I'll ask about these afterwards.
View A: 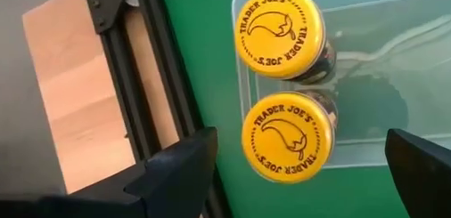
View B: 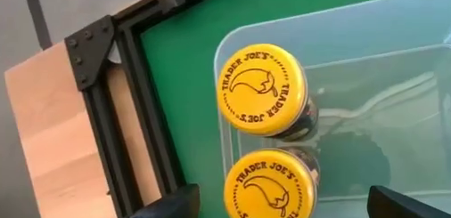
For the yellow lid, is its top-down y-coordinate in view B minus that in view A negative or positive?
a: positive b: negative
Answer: a
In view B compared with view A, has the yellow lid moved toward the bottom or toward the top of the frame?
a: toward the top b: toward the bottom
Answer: b
